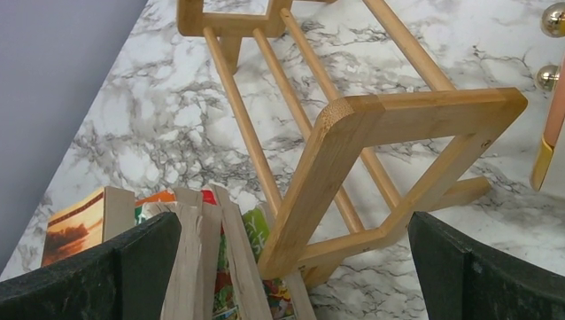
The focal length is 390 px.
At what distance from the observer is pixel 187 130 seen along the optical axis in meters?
0.601

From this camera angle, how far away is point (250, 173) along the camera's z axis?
20.15 inches

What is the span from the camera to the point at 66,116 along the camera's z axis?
77.1 centimetres

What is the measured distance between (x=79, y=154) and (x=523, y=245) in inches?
28.01

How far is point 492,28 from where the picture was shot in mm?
414

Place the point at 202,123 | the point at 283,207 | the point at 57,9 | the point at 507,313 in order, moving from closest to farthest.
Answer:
the point at 507,313, the point at 283,207, the point at 202,123, the point at 57,9

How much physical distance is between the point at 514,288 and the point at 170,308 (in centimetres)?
22.0

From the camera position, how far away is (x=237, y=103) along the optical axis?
43.7cm

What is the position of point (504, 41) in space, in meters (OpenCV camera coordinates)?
(0.242, -0.129, 0.403)

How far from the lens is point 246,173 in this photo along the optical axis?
0.514 meters

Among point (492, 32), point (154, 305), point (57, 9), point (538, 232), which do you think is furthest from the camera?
point (57, 9)

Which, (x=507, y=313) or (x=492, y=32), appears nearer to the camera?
(x=507, y=313)

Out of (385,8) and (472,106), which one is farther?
(385,8)

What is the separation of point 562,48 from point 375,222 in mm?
261

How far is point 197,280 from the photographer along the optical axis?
0.271 metres

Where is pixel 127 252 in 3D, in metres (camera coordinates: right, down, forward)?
(-0.042, 0.025, 0.108)

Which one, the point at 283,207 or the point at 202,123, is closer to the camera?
the point at 283,207

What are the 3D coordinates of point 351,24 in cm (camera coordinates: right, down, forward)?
(9.3, -18.2, 51.7)

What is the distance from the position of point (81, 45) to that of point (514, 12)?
734 millimetres

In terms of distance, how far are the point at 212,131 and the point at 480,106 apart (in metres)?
0.418

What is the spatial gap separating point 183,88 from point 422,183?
46.0 cm

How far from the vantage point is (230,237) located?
1.107ft

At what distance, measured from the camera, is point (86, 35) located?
767 millimetres
